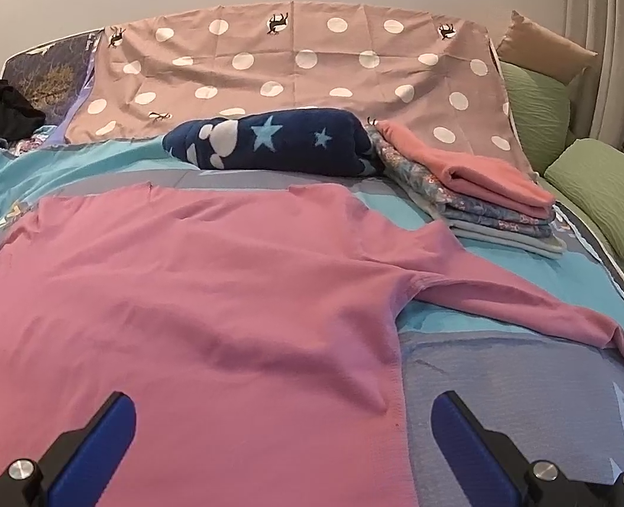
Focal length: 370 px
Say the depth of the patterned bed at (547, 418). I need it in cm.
19.3
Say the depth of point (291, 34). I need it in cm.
107.9
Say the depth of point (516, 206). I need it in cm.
41.5
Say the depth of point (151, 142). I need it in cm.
72.8
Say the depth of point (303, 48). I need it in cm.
107.6
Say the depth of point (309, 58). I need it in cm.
107.5
